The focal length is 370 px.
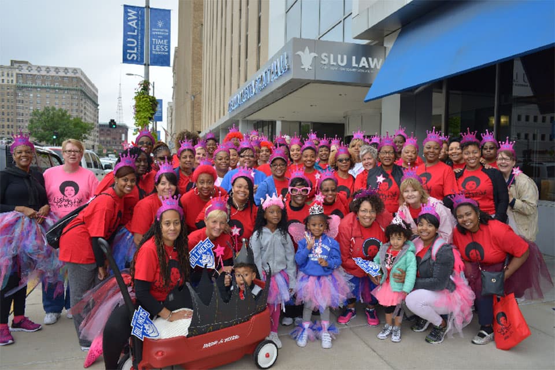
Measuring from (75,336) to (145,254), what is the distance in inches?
60.2

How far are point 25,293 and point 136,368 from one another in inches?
75.2

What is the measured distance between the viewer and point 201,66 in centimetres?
5200

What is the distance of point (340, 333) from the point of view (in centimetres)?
376

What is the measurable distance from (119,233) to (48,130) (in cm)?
7142

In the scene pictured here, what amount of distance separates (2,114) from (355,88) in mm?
93033

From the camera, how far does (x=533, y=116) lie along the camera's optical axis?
7.48 m

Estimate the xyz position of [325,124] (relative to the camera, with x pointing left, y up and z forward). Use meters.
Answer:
(-2.68, 3.40, 20.86)

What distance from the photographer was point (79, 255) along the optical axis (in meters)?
3.28

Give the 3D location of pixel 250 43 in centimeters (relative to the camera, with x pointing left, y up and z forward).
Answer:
(178, 916, 2405)

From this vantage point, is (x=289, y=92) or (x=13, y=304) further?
(x=289, y=92)

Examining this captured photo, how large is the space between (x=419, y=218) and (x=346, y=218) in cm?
76

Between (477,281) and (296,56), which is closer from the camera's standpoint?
(477,281)

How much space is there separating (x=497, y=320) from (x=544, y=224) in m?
4.55

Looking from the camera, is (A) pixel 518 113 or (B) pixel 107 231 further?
(A) pixel 518 113

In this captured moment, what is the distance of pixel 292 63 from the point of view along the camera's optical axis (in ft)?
29.5

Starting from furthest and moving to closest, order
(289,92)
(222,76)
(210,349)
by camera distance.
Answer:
1. (222,76)
2. (289,92)
3. (210,349)

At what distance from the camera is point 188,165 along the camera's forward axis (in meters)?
4.84

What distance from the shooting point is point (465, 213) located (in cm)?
363

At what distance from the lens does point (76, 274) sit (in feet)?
10.9

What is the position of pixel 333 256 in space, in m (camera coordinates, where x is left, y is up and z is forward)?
(-0.56, -0.72, 3.70)

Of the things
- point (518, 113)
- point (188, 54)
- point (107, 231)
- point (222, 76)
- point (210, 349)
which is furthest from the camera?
point (188, 54)

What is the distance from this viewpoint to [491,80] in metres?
8.15
